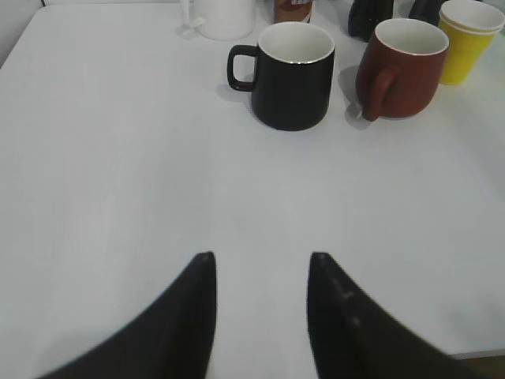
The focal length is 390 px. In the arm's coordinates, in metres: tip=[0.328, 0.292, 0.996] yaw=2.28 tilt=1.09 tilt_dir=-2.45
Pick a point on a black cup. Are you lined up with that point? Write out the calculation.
Black cup: at (288, 73)
Where the gripper would land if lowered straight down: below the image
Offset right in the image ~ 0.034 m
Offset up in the image ~ 0.279 m
Image right, in the arm's axes = (cos(yaw), sin(yaw)) = (cos(2.28), sin(2.28)) = (-0.651, 0.759)
Image up, in the arm's axes = (-sin(yaw), cos(yaw)) = (-0.759, -0.651)
Move = offset right * image right + offset up * image up = 0.034 * (-0.651, 0.759) + 0.279 * (-0.759, -0.651) = (-0.234, -0.156) m
Goal = tip + move = (0.328, 0.292) + (-0.234, -0.156) = (0.094, 0.136) m
Distance to move = sqrt((-0.234)**2 + (-0.156)**2) = 0.281 m
Lined up (within 0.02 m)? 0.281 >= 0.02, so no
